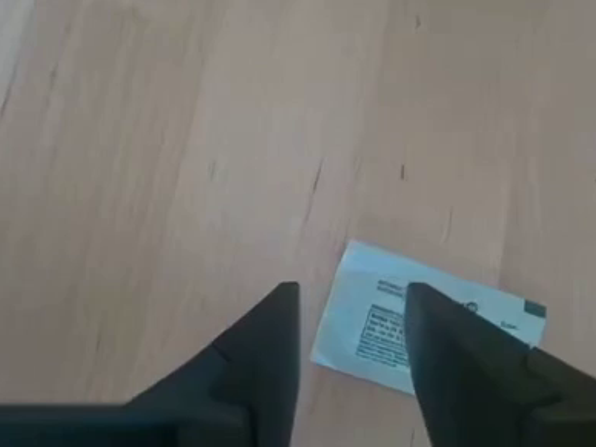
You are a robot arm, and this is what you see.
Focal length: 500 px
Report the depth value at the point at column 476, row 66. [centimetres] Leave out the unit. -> 15.3
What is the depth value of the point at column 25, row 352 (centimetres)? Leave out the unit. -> 11.8
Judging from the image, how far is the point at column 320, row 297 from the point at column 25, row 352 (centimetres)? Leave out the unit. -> 7.4
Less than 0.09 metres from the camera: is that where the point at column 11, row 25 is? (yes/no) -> no
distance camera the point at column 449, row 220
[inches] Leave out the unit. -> 5.6
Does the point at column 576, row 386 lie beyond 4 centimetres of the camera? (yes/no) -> yes
